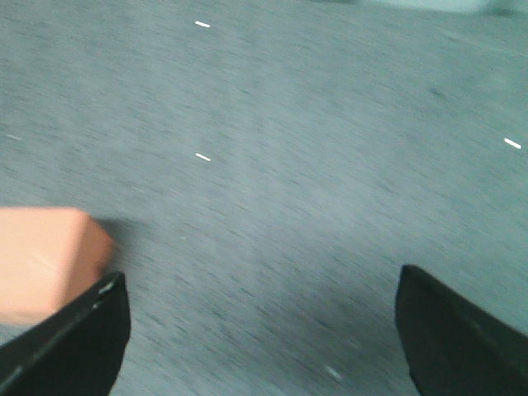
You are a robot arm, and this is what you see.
What's the horizontal offset of the orange cube from the tool tip in this view? Measure in cm. No need to be exact.
Answer:
left: 12
How far forward along the tool axis does the orange cube sit relative to the gripper's fingertips? Measure in cm. No need to be exact. Digits only.
Answer:
11
